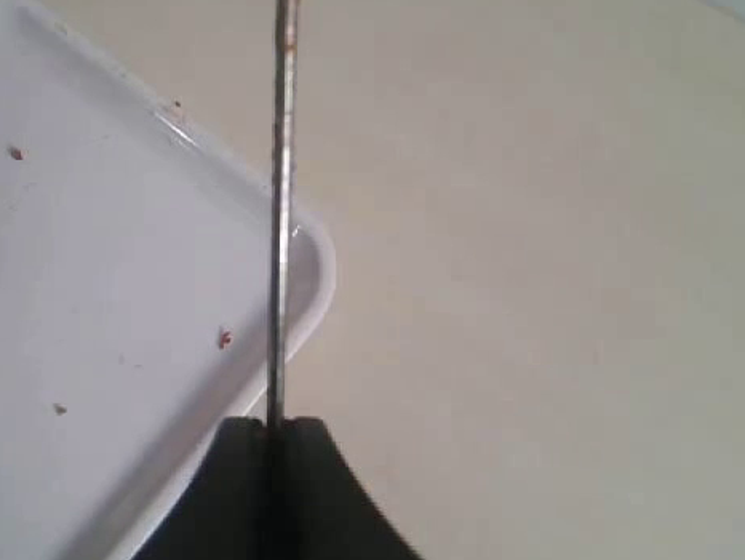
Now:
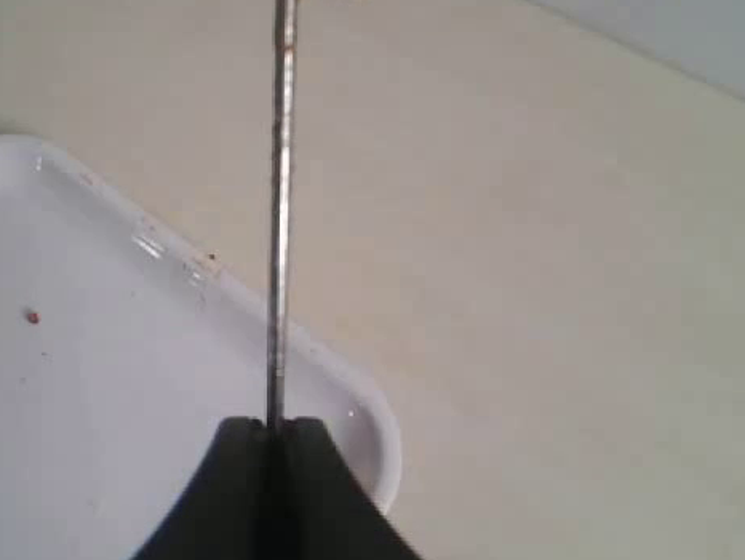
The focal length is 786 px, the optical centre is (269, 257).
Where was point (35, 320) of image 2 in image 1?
[20, 158]
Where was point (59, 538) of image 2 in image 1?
[46, 337]
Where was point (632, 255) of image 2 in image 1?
[544, 111]
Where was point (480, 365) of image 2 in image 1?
[408, 203]
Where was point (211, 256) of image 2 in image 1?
[177, 103]
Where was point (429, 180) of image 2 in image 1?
[374, 41]
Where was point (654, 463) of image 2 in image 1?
[545, 283]
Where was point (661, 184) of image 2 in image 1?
[576, 50]
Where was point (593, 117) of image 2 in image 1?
out of view
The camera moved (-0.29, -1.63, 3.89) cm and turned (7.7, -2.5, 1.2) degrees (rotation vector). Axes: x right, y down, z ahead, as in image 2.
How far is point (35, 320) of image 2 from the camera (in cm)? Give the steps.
Same point in image 1: (20, 158)
Lens distortion: small
Without the rotation = (20, 158) rotated by (-7.7, 2.5, -1.2) degrees = (58, 270)
Shift in y = 270 - 320 = -50 px
Pixels from centre = 270 - 257 = 13 px
Depth = (focal length · move down - pixels from centre · move ahead) / shift = (786 · (-1.63) - 13 · 3.89) / (-50) = (-1281.18 - 50.57) / (-50) = -1331.75 / (-50) = 26.6 cm
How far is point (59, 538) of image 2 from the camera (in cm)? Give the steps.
Same point in image 1: (46, 337)
Lens distortion: small
Without the rotation = (46, 337) rotated by (-7.7, 2.5, -1.2) degrees = (81, 449)
Shift in y = 449 - 538 = -89 px
Pixels from centre = 449 - 257 = 192 px
Depth = (focal length · move down - pixels from centre · move ahead) / shift = (786 · (-1.63) - 192 · 3.89) / (-89) = (-1281.18 - 746.88) / (-89) = -2028.06 / (-89) = 22.8 cm
